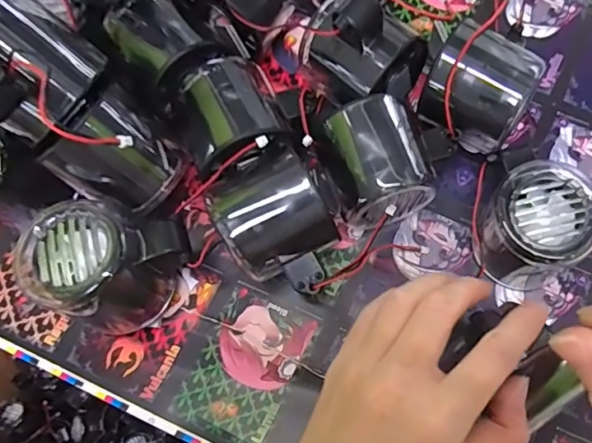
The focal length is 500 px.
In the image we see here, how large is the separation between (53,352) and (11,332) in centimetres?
2.8

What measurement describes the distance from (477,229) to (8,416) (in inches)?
32.86

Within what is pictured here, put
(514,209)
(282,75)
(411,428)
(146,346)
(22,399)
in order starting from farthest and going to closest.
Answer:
(22,399) → (282,75) → (146,346) → (514,209) → (411,428)

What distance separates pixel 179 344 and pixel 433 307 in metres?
0.16

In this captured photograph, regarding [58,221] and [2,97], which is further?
[58,221]

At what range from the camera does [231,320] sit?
0.29 metres

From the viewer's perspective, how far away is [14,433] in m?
0.82

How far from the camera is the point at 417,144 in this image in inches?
10.72

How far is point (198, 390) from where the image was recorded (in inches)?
11.06

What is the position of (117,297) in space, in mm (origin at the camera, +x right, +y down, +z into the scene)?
(-103, 47, 311)

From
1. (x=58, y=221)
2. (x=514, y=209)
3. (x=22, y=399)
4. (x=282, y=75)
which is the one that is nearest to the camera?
(x=514, y=209)

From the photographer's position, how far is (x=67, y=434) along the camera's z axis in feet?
2.77

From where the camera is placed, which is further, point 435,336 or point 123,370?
point 123,370

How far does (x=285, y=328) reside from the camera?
11.18 inches

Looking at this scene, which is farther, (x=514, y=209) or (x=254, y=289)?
(x=254, y=289)

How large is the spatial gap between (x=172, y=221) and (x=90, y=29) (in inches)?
4.55

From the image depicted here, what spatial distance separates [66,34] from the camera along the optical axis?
29.5 cm

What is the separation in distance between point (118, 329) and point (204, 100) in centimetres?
13.8

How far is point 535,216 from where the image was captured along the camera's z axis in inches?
9.29

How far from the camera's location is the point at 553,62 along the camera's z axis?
0.32m

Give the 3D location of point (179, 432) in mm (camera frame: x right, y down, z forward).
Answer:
(-62, 117, 272)

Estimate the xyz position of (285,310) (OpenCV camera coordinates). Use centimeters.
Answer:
(-0.5, 5.3, 28.9)

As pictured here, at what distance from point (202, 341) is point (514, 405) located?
174mm
